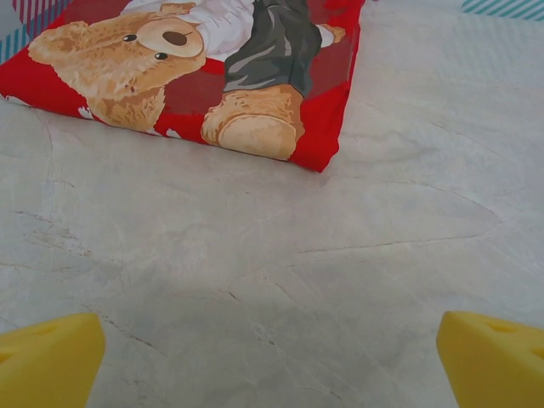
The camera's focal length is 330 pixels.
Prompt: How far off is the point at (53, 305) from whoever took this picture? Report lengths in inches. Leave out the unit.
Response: 5.9

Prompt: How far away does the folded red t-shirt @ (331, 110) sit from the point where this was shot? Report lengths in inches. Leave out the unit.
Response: 8.2

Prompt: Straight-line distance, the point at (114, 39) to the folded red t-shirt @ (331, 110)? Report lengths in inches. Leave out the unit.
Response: 6.4

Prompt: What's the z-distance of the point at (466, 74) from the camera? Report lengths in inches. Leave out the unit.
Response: 11.1

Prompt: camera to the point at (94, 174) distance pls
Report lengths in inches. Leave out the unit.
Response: 7.8

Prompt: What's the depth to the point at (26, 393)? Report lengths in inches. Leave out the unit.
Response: 2.6

